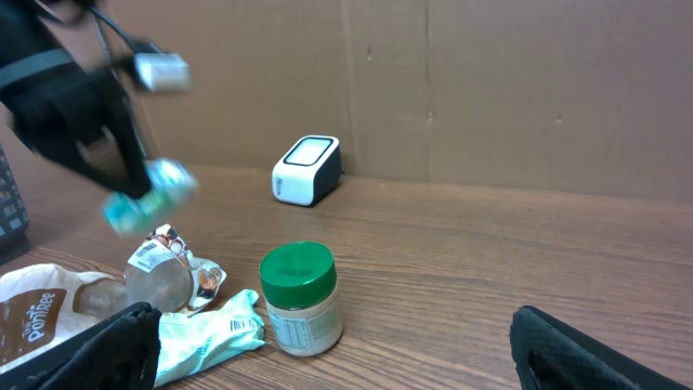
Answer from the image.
If the camera image were flipped horizontally, on which side of the green-lidded jar at (297, 267) would the white label at (153, 254) appear, right or left? right
After rotating the image 360 degrees, does the green-lidded jar at (297, 267) appear to the left of the white label at (153, 254)? no
